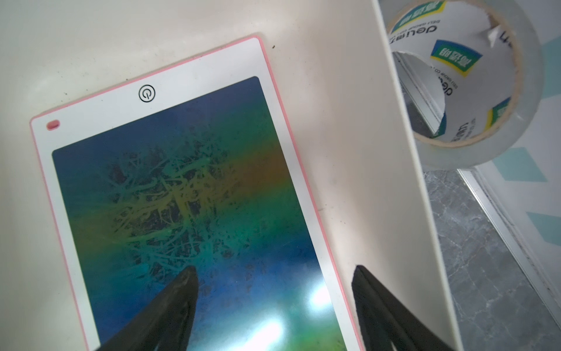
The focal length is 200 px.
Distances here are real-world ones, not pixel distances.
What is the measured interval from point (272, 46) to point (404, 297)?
18.8 cm

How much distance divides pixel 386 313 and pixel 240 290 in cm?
11.0

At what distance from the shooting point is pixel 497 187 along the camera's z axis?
5.97 inches

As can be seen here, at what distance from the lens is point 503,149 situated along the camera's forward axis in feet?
0.35

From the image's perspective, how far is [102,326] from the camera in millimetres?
144

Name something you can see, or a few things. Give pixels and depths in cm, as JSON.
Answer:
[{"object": "tape roll", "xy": [473, 76], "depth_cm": 13.3}]

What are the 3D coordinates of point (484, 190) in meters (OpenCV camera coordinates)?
(0.162, 0.015, 0.152)

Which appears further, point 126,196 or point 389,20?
point 126,196

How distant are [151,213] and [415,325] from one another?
163mm

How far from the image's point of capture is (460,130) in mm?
132

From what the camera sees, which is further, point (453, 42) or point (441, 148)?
point (453, 42)

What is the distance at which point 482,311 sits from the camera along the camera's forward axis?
14.8 centimetres

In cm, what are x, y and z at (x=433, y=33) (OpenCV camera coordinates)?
(10.9, -8.8, 13.5)

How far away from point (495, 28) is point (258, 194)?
17.4cm

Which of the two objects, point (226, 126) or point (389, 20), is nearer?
point (389, 20)

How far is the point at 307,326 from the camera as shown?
0.476 ft

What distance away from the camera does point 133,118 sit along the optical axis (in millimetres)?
150

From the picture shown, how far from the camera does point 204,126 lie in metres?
0.15
